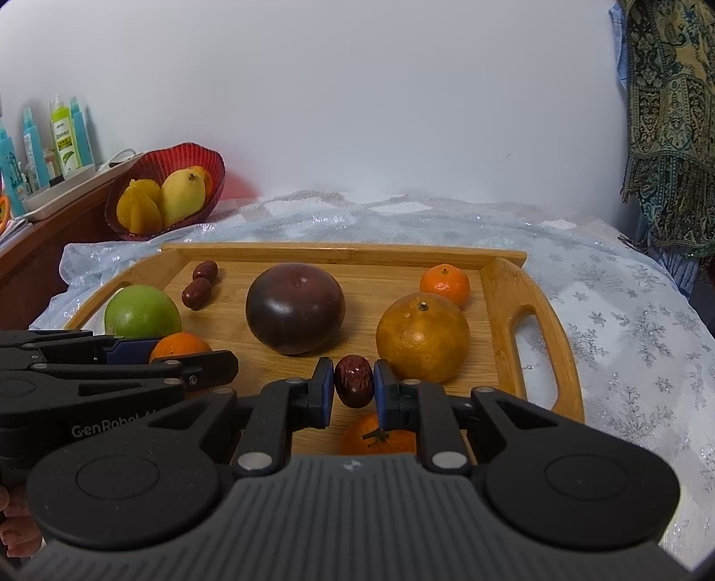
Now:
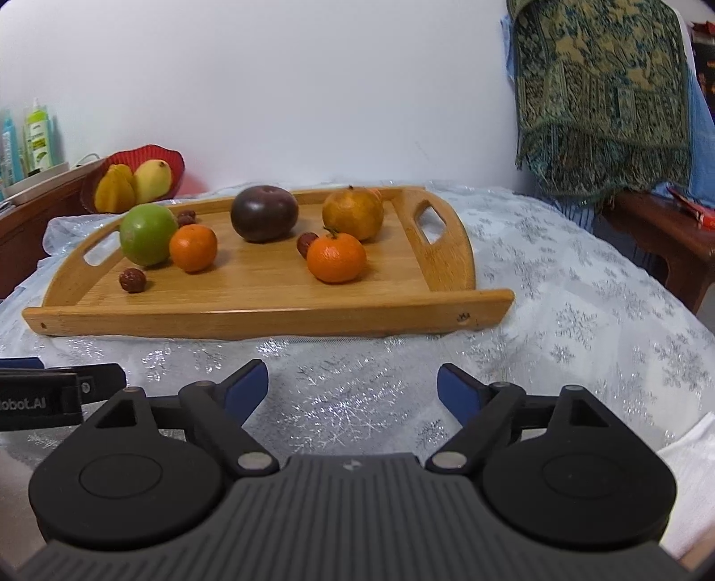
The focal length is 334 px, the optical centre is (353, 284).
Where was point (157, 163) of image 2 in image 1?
[187, 176]
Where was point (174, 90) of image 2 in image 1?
[213, 78]
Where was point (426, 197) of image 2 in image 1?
[532, 300]
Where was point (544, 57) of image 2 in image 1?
[660, 64]
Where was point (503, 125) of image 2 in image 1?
[610, 141]
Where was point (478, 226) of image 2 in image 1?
[589, 331]
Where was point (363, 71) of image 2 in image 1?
[446, 60]
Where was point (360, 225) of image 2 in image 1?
[430, 376]
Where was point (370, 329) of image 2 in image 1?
out of view
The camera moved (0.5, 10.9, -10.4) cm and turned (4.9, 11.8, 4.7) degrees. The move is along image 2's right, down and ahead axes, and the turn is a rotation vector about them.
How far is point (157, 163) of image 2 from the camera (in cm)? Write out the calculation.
Same point in image 1: (187, 176)
Lens distortion: too large to triangulate
Depth: about 47.4 cm
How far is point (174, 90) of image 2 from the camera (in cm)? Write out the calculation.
Same point in image 1: (213, 78)
Lens distortion: too large to triangulate
Depth: about 56.2 cm
